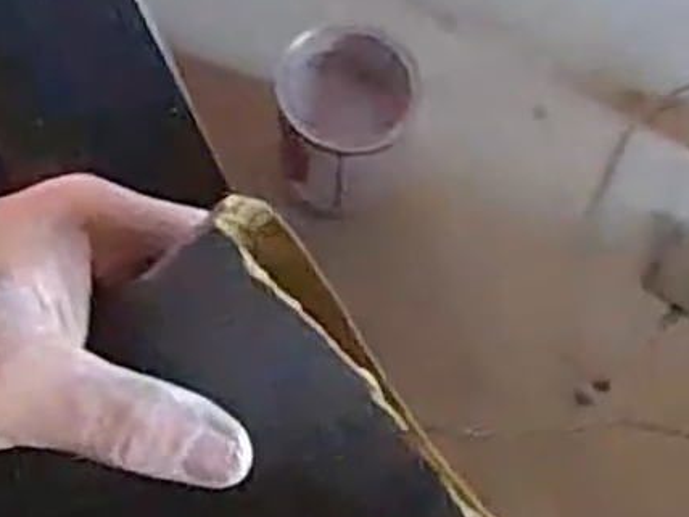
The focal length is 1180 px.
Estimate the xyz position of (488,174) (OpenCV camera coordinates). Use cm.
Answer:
(18.7, -10.8, 151.4)

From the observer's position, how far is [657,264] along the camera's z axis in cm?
144.5

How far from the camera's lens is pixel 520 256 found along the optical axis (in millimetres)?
1475

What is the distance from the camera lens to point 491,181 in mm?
1511

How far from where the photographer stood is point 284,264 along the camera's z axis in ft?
1.01

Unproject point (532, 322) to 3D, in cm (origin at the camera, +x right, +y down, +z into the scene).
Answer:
(23.1, 7.9, 143.2)

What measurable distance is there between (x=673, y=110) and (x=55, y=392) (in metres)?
1.37

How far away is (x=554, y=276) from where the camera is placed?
1460 mm

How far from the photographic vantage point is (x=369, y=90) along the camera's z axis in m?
1.40

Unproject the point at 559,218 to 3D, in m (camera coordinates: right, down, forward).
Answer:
(0.275, -0.052, 1.489)

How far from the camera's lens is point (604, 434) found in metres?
1.33

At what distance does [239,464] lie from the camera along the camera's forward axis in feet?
0.98

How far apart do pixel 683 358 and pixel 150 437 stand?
1.18 metres

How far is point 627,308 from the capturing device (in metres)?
1.43
